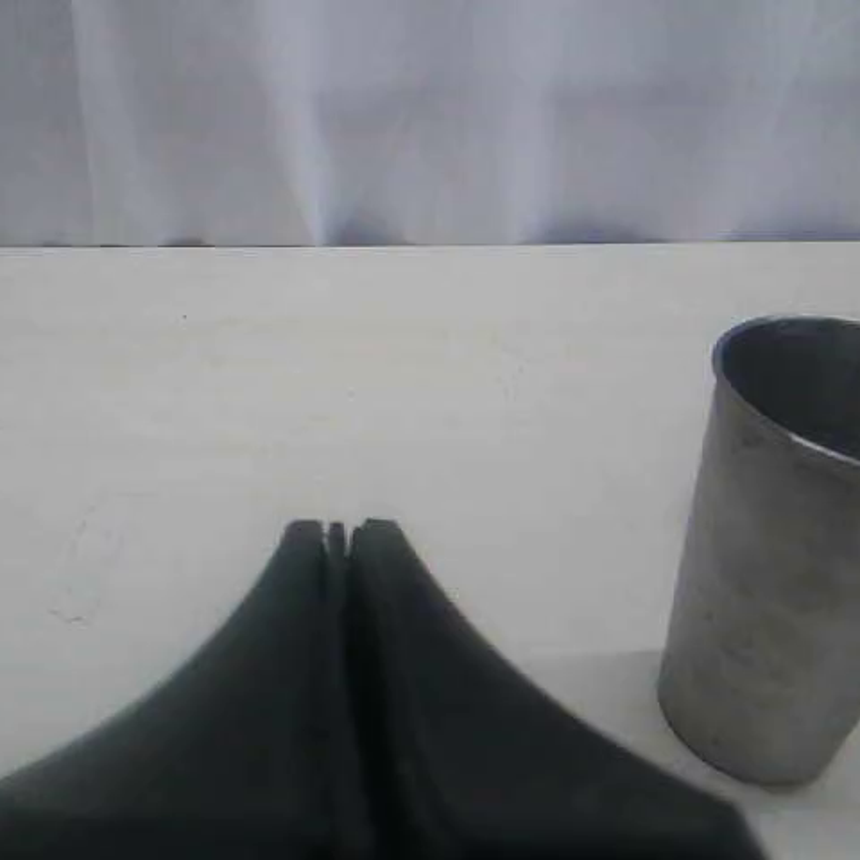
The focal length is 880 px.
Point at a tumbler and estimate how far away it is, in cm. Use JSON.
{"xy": [799, 547], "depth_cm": 24.2}
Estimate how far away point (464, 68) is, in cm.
63.1
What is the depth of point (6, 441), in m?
0.461
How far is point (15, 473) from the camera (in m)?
0.438
